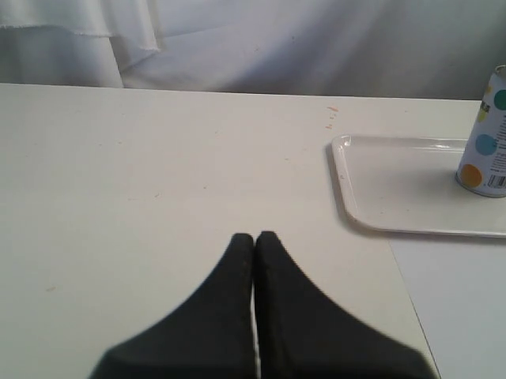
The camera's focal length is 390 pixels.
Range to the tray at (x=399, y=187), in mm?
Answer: 467
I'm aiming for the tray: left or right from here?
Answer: right
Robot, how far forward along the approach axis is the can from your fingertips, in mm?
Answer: 318
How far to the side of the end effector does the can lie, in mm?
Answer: right by 260
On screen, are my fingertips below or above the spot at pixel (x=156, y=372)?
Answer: above
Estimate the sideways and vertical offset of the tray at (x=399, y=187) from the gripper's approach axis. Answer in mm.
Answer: right by 175; down by 109
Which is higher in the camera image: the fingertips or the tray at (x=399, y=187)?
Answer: the tray at (x=399, y=187)
